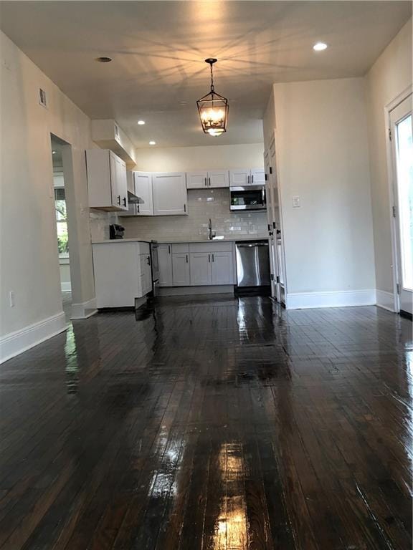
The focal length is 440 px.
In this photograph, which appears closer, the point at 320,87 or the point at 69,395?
the point at 69,395

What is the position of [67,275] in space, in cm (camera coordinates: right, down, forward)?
(-311, 1, 981)

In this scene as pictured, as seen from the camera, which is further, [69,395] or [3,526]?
[69,395]

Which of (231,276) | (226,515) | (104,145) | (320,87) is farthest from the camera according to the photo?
(231,276)

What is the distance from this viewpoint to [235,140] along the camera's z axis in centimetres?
800

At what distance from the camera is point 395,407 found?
2014 millimetres

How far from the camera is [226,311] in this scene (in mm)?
5293

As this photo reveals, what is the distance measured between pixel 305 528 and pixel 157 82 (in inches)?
185

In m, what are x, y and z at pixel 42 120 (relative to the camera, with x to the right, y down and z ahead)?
(-1.63, -1.54, 4.35)

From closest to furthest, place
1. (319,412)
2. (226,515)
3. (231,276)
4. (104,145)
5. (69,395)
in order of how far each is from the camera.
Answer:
(226,515), (319,412), (69,395), (104,145), (231,276)

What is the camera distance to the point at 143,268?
630 cm

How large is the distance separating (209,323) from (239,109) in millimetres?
3184

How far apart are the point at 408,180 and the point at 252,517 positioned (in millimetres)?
3776

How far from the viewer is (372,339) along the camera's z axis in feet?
11.1

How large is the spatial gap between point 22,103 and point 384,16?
3.16 meters

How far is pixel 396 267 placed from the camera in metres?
4.47

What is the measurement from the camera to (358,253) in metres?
5.16

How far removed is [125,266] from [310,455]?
4.64 meters

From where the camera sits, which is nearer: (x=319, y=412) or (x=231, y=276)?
(x=319, y=412)

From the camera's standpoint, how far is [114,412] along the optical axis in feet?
7.07

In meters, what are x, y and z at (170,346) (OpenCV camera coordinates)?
(-0.29, 0.58, 3.51)

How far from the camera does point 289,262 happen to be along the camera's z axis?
5.20 meters

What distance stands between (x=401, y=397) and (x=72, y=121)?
476 cm
